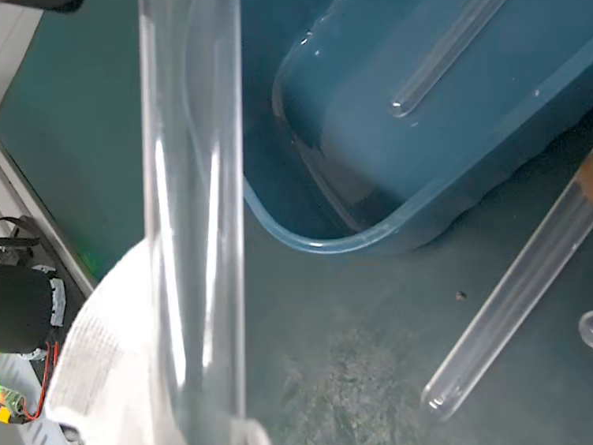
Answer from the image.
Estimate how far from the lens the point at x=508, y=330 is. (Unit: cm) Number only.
23.9
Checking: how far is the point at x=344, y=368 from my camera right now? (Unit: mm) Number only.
272
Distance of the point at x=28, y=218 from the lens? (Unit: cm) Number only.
43.9
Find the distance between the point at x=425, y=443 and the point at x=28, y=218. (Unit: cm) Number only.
36.0
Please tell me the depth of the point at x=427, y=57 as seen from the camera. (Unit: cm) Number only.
27.9
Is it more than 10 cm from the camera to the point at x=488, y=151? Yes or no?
yes
